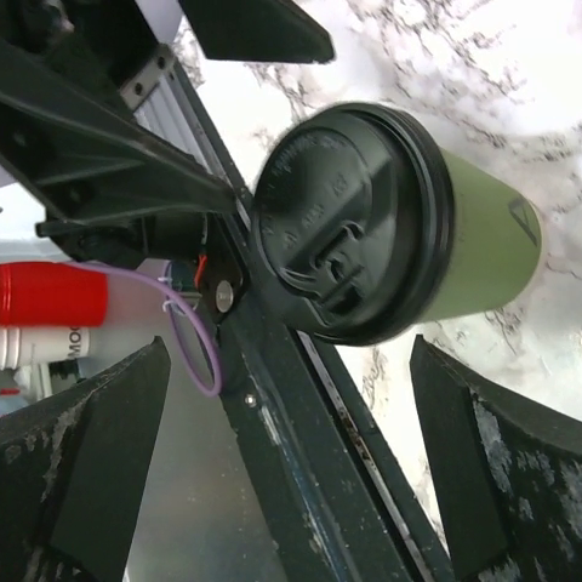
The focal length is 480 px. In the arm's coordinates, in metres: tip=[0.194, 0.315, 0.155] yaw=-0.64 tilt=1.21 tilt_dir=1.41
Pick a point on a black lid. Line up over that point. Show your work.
Black lid: at (351, 229)
Going straight down, the gripper lands at: (516, 351)
Offset right in the picture ~ 0.007 m (measured in the arm's xy plane; from this camera angle, the point appears left of the landing spot)
Offset up in the picture ~ 0.043 m
Picture right, in the arm's axes = (cos(yaw), sin(yaw)) = (cos(-0.64), sin(-0.64)) = (0.802, -0.597)
Picture up, in the arm's axes = (-sin(yaw), cos(yaw)) = (0.597, 0.802)
Move = offset right * picture right + offset up * picture up = 0.007 * (0.802, -0.597) + 0.043 * (0.597, 0.802) = (0.031, 0.030) m
Target = tip + move = (0.194, 0.315) + (0.031, 0.030) = (0.225, 0.345) m
Length of the move = sqrt(0.031**2 + 0.030**2) = 0.043 m
Lined up already (within 0.02 m)? 0.043 >= 0.02, so no
